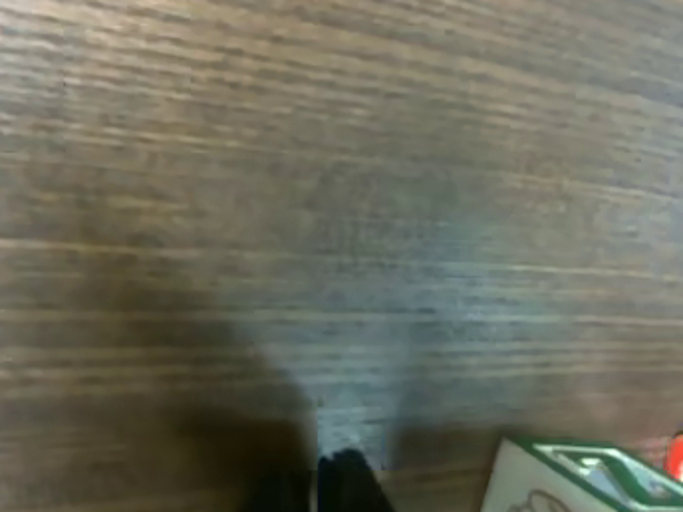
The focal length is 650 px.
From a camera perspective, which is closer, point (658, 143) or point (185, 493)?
point (185, 493)

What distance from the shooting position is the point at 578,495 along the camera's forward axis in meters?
0.098

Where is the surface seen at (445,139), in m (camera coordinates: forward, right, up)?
(0.099, 0.016, 0.018)

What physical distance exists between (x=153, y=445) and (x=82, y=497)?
0.037ft

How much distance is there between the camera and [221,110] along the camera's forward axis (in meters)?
0.084

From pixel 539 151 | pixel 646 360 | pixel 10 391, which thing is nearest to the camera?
pixel 10 391

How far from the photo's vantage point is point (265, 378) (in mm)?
94

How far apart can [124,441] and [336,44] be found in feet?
0.202

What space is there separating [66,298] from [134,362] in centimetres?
1.2

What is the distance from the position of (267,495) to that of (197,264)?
31 millimetres

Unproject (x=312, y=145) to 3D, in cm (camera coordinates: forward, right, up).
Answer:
(9.0, -0.4, 1.5)

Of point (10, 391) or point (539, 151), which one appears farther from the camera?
point (539, 151)

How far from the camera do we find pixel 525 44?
103mm

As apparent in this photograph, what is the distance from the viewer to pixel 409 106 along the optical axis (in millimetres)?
96

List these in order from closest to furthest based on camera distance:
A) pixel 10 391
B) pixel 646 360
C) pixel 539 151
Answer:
pixel 10 391 < pixel 539 151 < pixel 646 360

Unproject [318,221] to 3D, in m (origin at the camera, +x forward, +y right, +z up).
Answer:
(0.093, -0.003, 0.005)

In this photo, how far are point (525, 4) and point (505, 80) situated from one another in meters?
0.012

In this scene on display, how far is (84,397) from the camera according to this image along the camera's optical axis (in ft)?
0.272

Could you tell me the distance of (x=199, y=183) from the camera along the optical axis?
0.084 m

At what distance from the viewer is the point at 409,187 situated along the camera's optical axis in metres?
0.098

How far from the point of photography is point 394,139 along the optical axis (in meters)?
0.095

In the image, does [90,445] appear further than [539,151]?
No
